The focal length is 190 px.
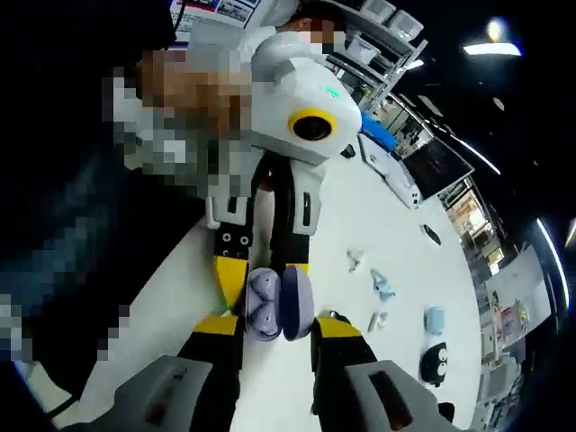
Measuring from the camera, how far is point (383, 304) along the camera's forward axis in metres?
0.208

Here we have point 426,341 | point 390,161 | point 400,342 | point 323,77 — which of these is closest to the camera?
point 323,77

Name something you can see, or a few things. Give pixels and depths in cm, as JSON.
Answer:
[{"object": "case", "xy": [279, 304], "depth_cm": 11.2}]

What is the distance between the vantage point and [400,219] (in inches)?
15.13

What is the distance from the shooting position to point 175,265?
0.132 meters

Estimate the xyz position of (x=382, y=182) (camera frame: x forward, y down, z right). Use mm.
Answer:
(470, -127, 285)

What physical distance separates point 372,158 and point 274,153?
1.582ft

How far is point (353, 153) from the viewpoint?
0.428m

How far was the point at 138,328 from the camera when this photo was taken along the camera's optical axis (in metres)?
0.090

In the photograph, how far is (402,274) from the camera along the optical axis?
0.264 m

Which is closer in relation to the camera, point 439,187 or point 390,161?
point 439,187

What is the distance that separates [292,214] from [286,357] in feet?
0.378

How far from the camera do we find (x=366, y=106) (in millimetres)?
1607

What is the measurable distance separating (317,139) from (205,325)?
12.4 centimetres

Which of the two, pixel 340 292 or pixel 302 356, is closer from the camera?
pixel 302 356

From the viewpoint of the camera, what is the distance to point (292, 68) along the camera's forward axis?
7.5 cm

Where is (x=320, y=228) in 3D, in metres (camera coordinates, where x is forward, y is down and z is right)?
(0.232, 0.001, 0.049)

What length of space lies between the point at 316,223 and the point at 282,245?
0.032m
